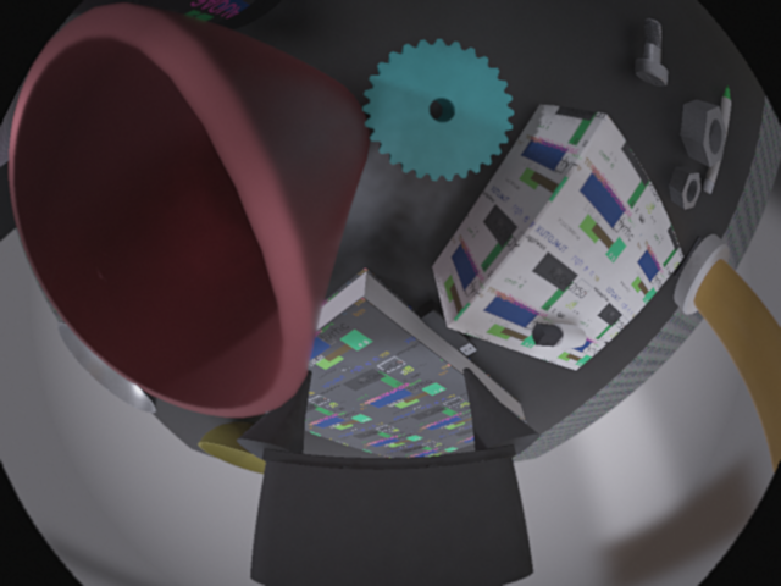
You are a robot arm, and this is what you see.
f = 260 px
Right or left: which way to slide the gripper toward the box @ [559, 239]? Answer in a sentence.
In the photo, the box is found to the right of the gripper.
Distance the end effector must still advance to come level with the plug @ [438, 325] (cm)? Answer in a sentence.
The axial distance from the jaws to the plug @ [438, 325] is 2.3 centimetres.
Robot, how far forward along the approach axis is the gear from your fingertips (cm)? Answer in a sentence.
In the gripper's forward direction, the gap from the tips to the gear measures 1.0 centimetres.
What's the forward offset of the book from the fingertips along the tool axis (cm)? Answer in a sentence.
The approach depth from the fingertips to the book is about 1.0 centimetres.
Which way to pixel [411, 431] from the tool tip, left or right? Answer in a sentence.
In the photo, pixel [411, 431] is found to the right of the gripper.
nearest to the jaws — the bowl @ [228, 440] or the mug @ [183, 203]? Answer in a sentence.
Of the bowl @ [228, 440] and the mug @ [183, 203], the manipulator's fingertips sit nearer to the mug.
